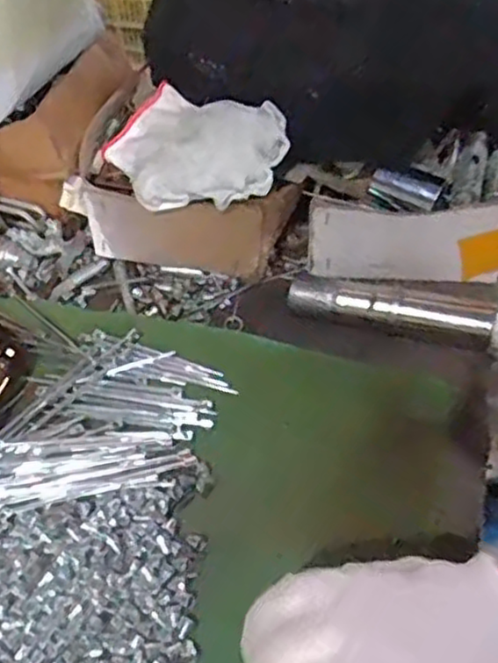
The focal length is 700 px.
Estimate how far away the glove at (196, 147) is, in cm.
44.7
